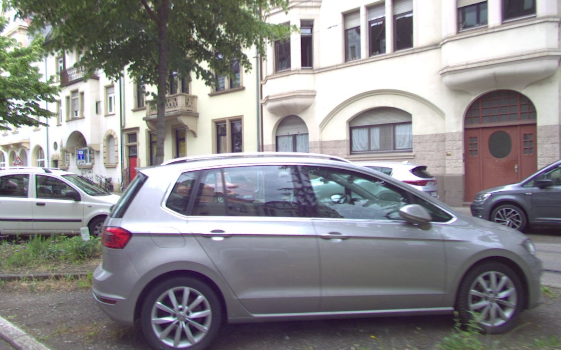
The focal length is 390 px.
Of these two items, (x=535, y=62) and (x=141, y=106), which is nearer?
(x=535, y=62)

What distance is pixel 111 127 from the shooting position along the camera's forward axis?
87.3ft

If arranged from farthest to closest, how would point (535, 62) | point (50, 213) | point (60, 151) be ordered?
point (60, 151)
point (535, 62)
point (50, 213)

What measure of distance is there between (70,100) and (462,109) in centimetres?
2715

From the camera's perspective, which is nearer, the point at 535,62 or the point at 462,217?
the point at 462,217

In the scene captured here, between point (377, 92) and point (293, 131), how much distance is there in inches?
162

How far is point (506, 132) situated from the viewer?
13095 mm

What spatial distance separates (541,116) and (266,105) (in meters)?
10.2

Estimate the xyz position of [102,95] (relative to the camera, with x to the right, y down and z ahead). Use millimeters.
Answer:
(-12944, -5606, 27314)

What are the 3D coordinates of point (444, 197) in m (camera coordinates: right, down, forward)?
(1.39, 0.19, 3.50)

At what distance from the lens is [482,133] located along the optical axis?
13.4 metres

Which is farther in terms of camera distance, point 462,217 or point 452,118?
point 452,118

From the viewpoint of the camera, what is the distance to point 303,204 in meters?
3.24

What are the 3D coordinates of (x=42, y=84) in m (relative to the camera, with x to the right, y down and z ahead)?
(-8.08, -2.99, 12.61)

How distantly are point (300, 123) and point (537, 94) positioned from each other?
27.8 ft

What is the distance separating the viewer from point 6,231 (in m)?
7.27

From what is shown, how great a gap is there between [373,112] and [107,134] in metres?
19.5

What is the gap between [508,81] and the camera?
12.6m

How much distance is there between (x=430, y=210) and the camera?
130 inches

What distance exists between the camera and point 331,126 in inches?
650

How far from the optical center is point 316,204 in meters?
3.21

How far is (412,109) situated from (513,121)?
121 inches

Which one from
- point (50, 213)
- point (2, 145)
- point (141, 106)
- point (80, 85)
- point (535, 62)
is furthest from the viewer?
point (2, 145)
